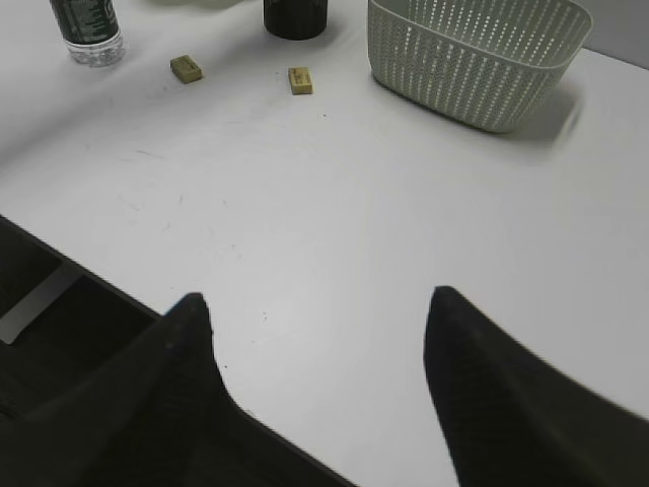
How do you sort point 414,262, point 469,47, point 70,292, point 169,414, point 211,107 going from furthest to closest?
point 70,292, point 211,107, point 469,47, point 414,262, point 169,414

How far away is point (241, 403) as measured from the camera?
0.330 metres

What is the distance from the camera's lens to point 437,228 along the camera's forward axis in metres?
0.431

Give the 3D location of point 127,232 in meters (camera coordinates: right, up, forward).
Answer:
(-0.165, -0.007, 0.413)

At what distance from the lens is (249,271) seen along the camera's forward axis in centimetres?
39.4

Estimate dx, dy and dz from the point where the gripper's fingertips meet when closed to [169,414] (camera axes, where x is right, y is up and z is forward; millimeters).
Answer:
(-27, -9, -30)

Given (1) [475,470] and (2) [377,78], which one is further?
(2) [377,78]

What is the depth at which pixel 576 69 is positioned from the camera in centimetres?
59.7

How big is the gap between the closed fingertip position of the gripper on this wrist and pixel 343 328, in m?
0.252

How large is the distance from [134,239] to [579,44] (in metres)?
0.436

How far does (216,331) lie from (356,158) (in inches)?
8.44

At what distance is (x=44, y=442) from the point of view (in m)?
0.064

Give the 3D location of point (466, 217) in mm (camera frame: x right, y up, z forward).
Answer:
(124, 6, 441)

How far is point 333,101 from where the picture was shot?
533 millimetres

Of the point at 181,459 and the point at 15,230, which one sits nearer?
the point at 181,459

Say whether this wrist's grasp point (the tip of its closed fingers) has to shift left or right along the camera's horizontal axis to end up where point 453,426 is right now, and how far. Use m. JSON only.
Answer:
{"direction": "right", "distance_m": 0.027}

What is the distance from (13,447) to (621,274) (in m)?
0.448

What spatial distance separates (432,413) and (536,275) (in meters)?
0.150

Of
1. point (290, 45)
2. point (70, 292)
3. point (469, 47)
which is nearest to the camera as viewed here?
point (469, 47)

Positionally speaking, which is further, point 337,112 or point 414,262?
point 337,112

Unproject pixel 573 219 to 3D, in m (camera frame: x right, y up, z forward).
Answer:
(0.220, 0.005, 0.446)

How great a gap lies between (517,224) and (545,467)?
40.1 cm

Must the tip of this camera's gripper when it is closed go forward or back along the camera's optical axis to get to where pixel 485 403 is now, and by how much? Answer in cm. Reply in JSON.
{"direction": "back", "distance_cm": 3.5}

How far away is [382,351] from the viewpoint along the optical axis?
35.7 centimetres

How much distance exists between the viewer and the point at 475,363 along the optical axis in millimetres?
91

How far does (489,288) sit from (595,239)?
0.117 metres

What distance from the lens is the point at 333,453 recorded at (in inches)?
12.37
